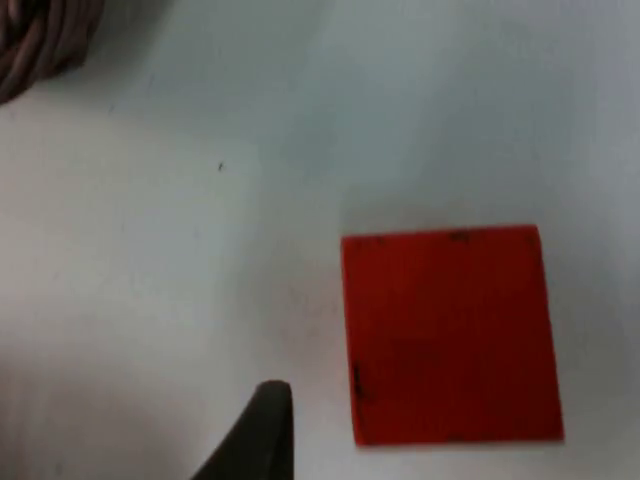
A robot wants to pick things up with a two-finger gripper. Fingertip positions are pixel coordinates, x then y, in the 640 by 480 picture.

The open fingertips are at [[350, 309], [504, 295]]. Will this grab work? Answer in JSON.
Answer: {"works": false, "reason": "too_narrow"}

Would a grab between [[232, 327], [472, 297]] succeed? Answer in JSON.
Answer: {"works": false, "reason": "finger_hits_object"}

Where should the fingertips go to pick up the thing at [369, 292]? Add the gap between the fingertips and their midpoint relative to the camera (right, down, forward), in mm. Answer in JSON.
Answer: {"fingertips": [[308, 340], [556, 326]], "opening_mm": 72, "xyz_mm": [33, 22, 179]}

